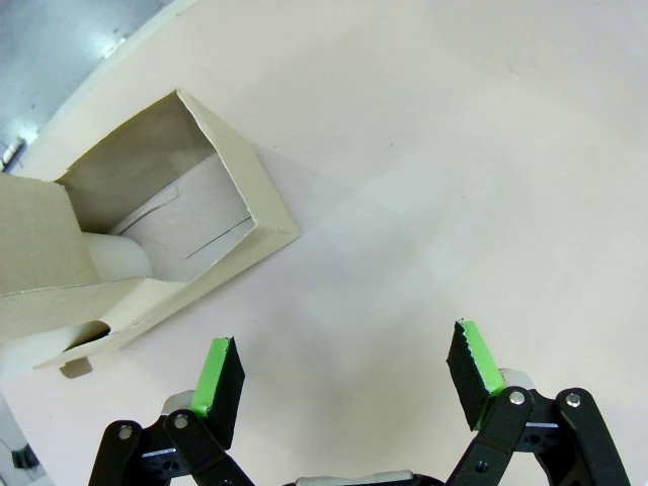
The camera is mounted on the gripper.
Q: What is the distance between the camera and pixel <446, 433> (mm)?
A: approximately 224 millimetres
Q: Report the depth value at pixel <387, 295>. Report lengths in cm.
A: approximately 23.6 centimetres
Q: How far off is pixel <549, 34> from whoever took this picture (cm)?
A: approximately 22.5 centimetres
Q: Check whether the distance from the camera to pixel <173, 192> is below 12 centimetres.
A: no
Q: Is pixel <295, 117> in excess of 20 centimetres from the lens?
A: yes
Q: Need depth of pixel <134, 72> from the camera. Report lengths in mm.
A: approximately 274 millimetres
